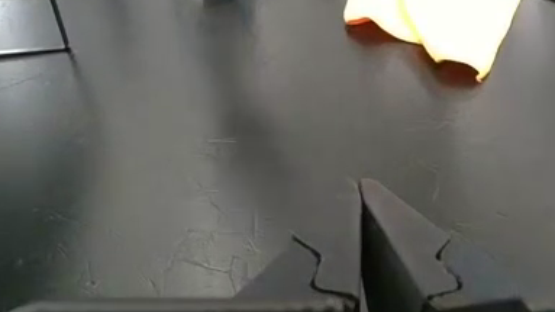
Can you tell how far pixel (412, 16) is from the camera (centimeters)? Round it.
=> 44cm.
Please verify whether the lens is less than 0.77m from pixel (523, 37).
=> Yes.
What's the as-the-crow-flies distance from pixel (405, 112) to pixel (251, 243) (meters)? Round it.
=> 0.16m.
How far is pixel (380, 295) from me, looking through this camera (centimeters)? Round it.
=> 8cm.
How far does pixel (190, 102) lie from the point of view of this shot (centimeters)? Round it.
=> 38cm.
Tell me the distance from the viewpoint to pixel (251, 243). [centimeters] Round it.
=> 26cm.
